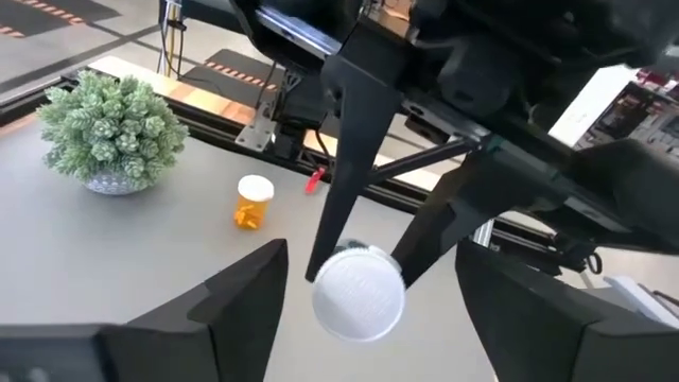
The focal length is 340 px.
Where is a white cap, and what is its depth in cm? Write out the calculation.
Location: (256, 186)
Edge pixels: (238, 188), (273, 188)
Apparent size = 273 − 238 = 35 px
Actual size ≈ 4.5 cm
Distance from the camera = focal length × actual size ÷ apparent size = 340 × 4.5 ÷ 35 = 43.7 cm
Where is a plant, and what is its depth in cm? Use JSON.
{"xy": [117, 133], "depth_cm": 37.0}
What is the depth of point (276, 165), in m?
0.599
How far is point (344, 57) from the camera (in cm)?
11.0
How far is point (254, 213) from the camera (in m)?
0.459
